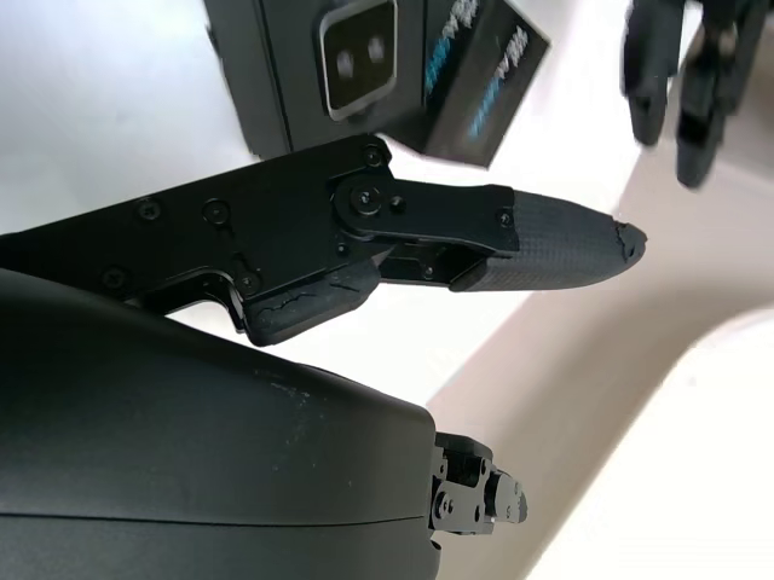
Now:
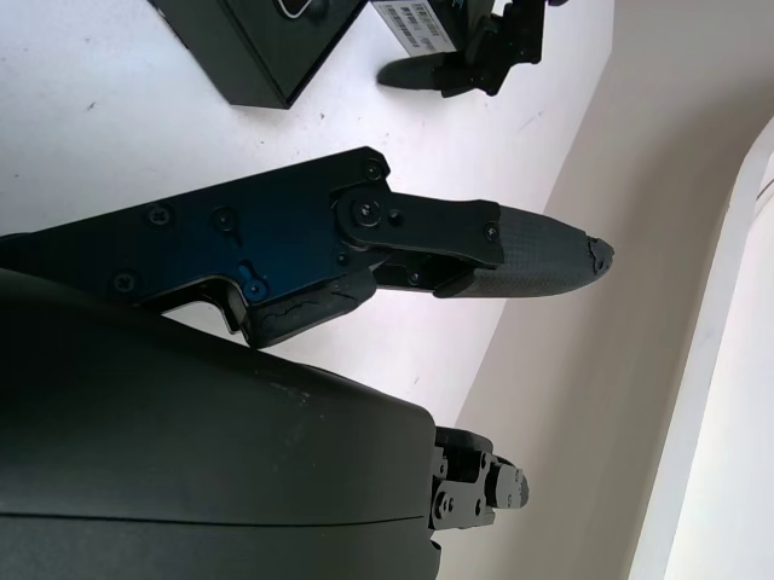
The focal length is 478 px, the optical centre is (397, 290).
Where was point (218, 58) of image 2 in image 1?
[255, 117]
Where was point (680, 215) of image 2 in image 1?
[623, 378]
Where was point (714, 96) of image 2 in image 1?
[688, 285]
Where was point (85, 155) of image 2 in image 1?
[95, 152]
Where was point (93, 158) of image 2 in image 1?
[102, 158]
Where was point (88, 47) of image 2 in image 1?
[143, 67]
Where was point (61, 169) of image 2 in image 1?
[66, 157]
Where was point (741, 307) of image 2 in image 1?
[646, 484]
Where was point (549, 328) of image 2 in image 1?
[471, 433]
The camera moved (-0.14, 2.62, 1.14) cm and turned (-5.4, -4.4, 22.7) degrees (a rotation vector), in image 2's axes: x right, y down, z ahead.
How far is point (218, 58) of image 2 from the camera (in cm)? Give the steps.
In image 1: (255, 117)
Lens distortion: small
Corrected for the turn = (255, 117) rotated by (5.4, 4.4, -22.7) degrees = (225, 133)
Parallax in y = 133 - 58 = 75 px
Pixels from centre = 133 - 290 = -157 px
Depth = (focal length * move down - pixels from centre * move ahead) / parallax = (478 * 2.62 - (-157) * 1.14) / 75 = (1252.36 - (-178.98)) / 75 = 1431.34 / 75 = 19.1 cm
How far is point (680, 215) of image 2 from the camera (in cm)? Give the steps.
In image 1: (623, 378)
Lens distortion: small
Corrected for the turn = (623, 378) rotated by (5.4, 4.4, -22.7) degrees = (676, 232)
Parallax in y = 232 - 215 = 17 px
Pixels from centre = 232 - 290 = -58 px
Depth = (focal length * move down - pixels from centre * move ahead) / parallax = (478 * 2.62 - (-58) * 1.14) / 17 = (1252.36 - (-66.12)) / 17 = 1318.48 / 17 = 77.6 cm
